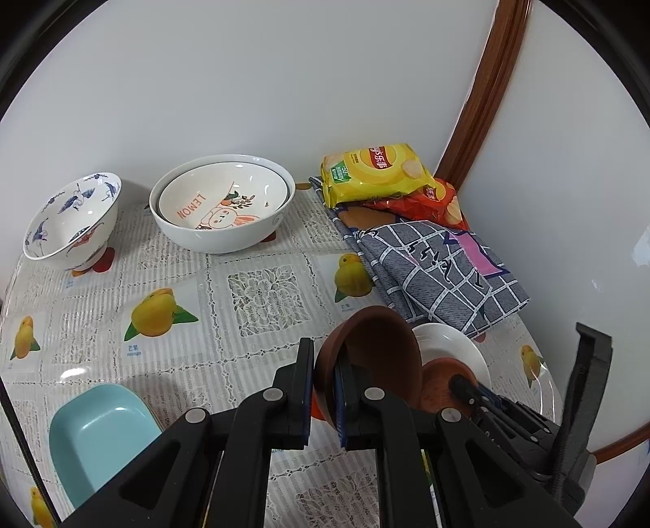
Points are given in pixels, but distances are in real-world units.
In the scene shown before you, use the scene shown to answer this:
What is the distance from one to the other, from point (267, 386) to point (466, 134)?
0.635 metres

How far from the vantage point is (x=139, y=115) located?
22.6 cm

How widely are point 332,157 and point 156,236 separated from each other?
0.309m

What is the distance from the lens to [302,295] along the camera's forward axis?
288mm

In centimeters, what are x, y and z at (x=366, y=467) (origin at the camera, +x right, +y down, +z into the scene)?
(4.2, 17.2, 18.2)

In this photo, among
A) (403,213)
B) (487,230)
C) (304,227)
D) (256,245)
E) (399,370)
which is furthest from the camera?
(487,230)

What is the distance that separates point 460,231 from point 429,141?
248 mm

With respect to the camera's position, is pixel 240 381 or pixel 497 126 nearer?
pixel 240 381

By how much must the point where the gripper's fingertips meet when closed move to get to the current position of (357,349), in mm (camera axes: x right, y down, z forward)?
(20, 2, 4)

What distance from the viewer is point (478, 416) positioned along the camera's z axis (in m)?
0.136

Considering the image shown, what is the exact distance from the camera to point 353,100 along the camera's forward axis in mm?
350

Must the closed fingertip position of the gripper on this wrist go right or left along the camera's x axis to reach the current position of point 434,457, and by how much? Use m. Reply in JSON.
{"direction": "right", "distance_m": 0.034}

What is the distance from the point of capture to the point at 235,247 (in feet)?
0.909

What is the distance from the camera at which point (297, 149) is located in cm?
39.4

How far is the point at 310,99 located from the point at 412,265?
1.009ft

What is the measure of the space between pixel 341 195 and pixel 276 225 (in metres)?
0.134

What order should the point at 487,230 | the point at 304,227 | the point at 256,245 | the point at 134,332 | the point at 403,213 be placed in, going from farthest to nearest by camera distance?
the point at 487,230
the point at 403,213
the point at 304,227
the point at 256,245
the point at 134,332

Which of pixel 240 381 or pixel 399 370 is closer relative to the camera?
pixel 399 370

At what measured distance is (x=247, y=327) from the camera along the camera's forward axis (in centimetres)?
24.8

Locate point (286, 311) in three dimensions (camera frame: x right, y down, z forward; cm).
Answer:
(-3.8, 3.2, 27.1)

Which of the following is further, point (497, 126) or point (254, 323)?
point (497, 126)

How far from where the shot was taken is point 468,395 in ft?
0.567

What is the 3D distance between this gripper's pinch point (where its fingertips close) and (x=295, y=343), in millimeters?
125

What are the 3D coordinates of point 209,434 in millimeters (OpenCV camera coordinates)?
(-33, 45, 59)

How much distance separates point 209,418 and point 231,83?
395 mm

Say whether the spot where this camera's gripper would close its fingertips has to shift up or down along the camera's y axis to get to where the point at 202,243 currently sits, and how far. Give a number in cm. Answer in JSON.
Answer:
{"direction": "up", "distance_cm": 7.8}

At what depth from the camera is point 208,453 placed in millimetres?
55
